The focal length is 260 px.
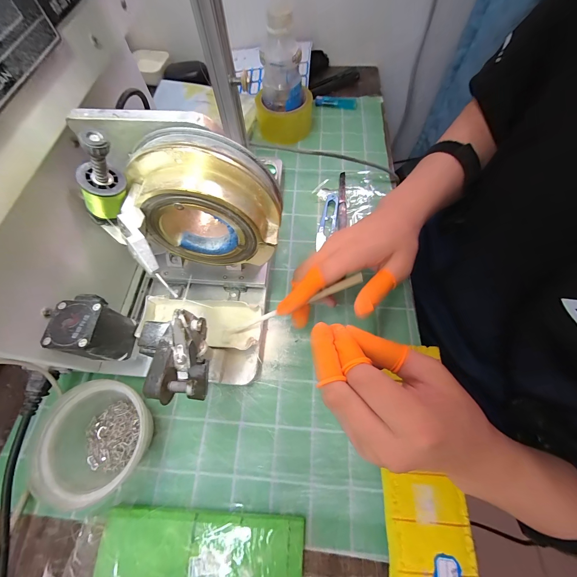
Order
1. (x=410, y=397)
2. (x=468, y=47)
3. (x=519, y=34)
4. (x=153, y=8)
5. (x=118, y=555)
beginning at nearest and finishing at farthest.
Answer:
1. (x=410, y=397)
2. (x=118, y=555)
3. (x=519, y=34)
4. (x=468, y=47)
5. (x=153, y=8)

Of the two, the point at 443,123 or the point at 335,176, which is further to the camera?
the point at 443,123

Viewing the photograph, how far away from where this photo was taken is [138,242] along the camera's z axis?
175 mm

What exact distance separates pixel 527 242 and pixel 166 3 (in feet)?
2.677

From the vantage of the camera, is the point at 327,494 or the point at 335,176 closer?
the point at 327,494

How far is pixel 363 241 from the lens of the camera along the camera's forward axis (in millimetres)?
252

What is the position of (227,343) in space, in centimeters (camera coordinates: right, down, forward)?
(-6.9, 6.3, 29.7)

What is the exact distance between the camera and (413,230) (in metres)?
0.271

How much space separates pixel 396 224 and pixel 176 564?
14.57 inches

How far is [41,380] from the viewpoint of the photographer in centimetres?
25.3

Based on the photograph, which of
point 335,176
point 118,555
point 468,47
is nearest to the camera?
point 118,555

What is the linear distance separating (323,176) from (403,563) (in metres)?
0.463

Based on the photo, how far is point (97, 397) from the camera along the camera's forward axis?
0.890 ft

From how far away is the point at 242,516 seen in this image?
0.241 m

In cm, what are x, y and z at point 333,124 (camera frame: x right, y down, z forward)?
(8.4, -30.5, 48.6)

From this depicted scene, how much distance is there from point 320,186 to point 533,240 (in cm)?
28.6

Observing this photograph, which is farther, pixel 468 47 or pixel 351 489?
pixel 468 47

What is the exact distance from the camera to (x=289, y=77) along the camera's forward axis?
0.398 m

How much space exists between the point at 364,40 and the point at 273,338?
0.630m

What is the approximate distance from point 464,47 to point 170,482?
80.1 centimetres

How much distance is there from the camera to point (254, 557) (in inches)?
8.91

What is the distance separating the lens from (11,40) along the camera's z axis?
0.502 ft

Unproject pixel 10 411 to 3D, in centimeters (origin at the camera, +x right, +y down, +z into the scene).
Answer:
(-31.5, 13.9, 29.5)
